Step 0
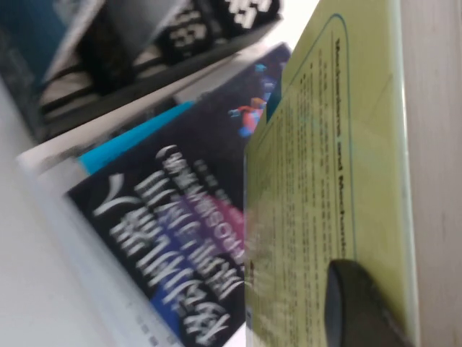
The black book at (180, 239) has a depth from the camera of 0.354 meters.
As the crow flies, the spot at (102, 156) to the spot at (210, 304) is 0.151 meters.
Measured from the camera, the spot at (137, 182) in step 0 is 0.350 meters away.
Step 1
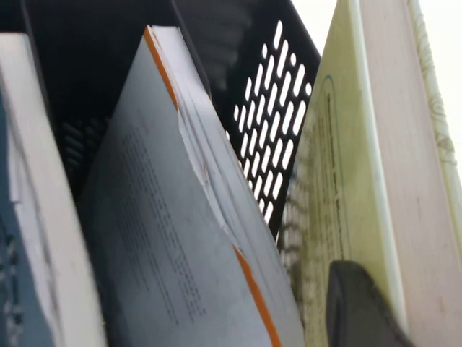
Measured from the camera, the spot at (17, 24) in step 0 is 0.329 meters away.
